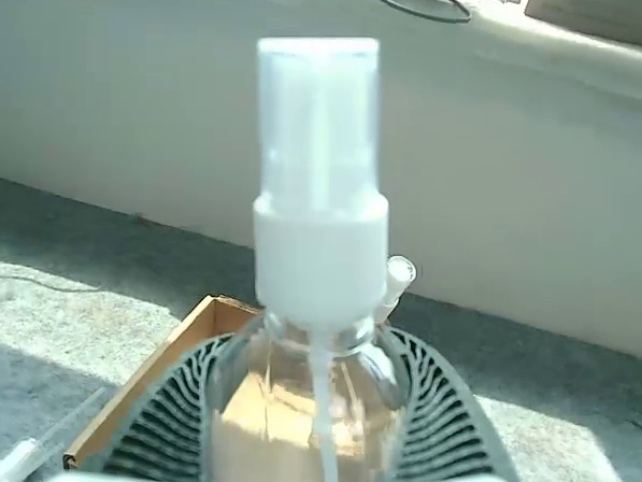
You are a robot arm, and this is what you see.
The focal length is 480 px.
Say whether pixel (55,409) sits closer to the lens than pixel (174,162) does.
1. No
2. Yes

2

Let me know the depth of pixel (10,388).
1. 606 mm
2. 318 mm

2

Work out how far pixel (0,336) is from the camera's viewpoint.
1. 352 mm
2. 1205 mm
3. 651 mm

1

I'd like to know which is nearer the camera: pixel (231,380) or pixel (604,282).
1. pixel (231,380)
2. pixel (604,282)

1

